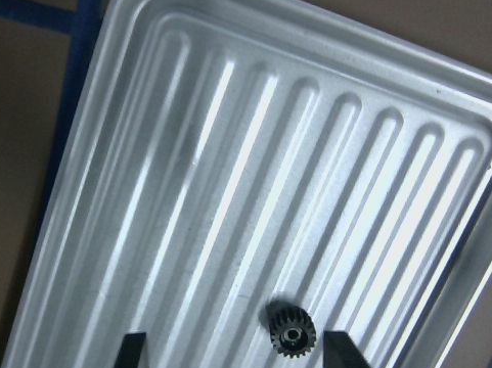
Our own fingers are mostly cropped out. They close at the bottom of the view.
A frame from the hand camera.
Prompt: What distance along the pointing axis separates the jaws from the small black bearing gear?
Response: 6.2 centimetres

